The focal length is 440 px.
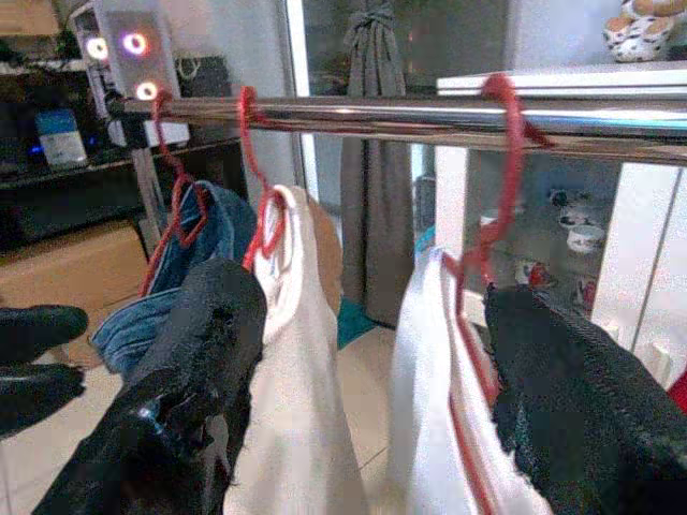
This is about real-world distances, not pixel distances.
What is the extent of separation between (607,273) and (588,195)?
0.831ft

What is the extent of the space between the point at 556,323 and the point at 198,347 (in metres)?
0.060

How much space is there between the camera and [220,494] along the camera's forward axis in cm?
6.7

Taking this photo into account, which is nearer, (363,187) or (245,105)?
(245,105)

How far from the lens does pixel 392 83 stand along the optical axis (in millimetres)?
1201

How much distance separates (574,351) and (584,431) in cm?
1.2

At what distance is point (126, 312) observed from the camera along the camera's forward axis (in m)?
0.331

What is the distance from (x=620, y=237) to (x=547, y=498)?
2.096ft

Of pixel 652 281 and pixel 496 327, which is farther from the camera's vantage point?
pixel 652 281

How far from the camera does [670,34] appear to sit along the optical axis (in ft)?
2.501

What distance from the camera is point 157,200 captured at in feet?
1.582

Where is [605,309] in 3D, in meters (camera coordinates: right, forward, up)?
(0.405, 0.652, -0.090)

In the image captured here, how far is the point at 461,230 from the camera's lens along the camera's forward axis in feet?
2.696

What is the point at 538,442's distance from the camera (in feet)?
0.241

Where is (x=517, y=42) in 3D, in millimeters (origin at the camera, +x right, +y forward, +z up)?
(434, 1046, 507)

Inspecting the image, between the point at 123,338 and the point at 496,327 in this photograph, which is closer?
the point at 496,327

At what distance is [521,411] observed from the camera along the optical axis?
7.9 cm

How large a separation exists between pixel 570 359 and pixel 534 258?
81.4 centimetres

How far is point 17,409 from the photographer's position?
0.555 feet

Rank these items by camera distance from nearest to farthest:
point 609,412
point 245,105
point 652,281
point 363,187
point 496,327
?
point 609,412
point 496,327
point 245,105
point 652,281
point 363,187

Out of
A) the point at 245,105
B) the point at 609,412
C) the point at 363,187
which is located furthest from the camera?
the point at 363,187

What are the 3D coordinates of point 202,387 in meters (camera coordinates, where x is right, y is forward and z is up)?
(-0.021, 0.065, -0.021)

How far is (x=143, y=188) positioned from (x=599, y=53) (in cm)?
94.2
